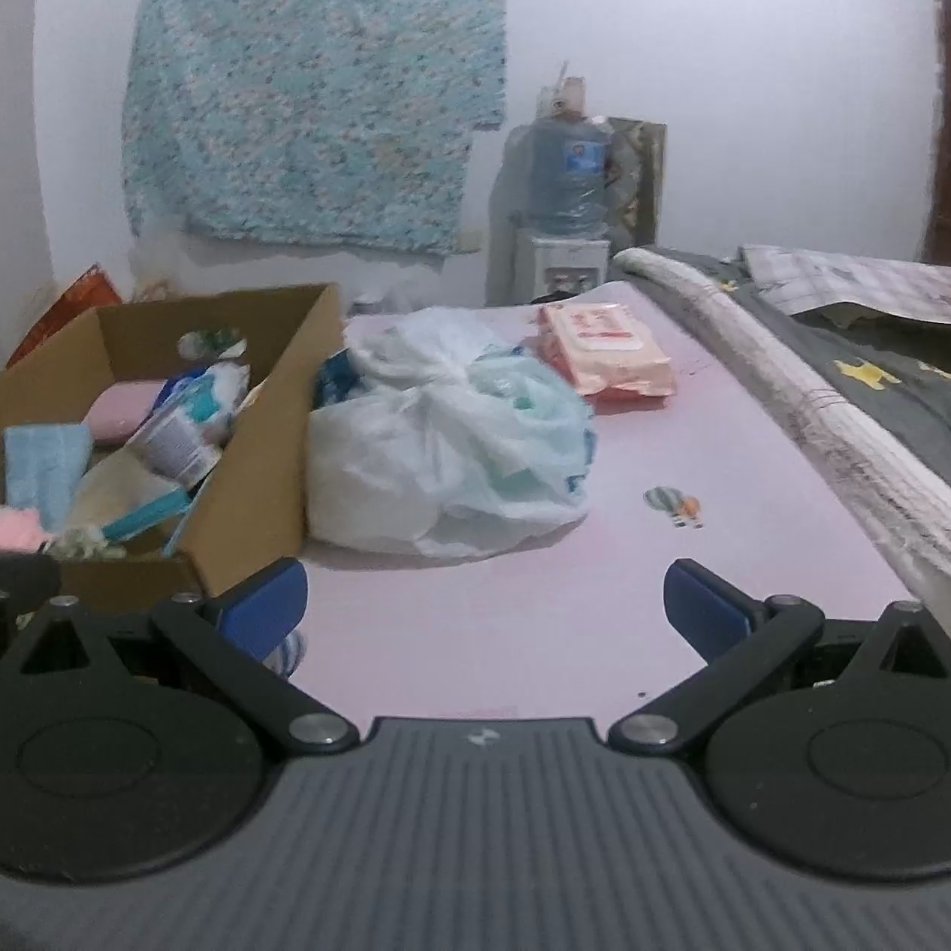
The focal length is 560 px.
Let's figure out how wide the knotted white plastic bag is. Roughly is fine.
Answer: 202 mm.
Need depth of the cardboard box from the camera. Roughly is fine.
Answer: 274 mm.
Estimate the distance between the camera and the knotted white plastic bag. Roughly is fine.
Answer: 372 mm.
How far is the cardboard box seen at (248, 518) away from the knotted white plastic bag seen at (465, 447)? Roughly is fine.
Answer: 152 mm.
